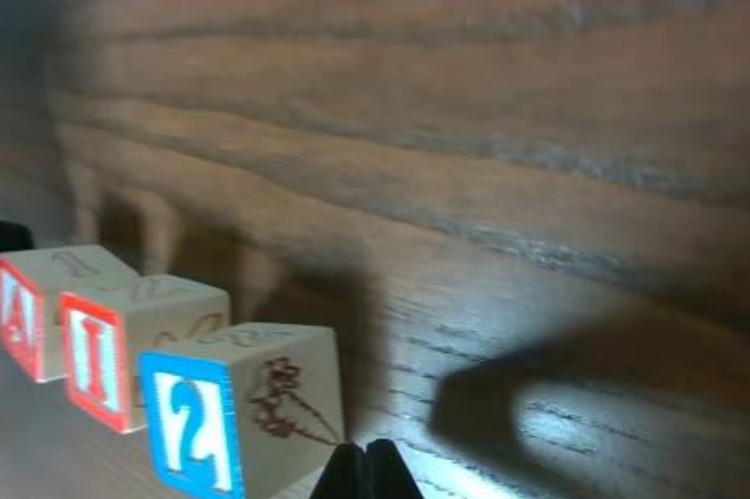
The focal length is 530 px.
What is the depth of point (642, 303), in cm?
7.7
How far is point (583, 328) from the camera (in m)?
0.08
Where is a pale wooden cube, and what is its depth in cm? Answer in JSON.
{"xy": [41, 272], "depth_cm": 14.6}
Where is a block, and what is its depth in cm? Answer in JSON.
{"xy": [242, 386], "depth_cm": 9.5}
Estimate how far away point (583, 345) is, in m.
0.08
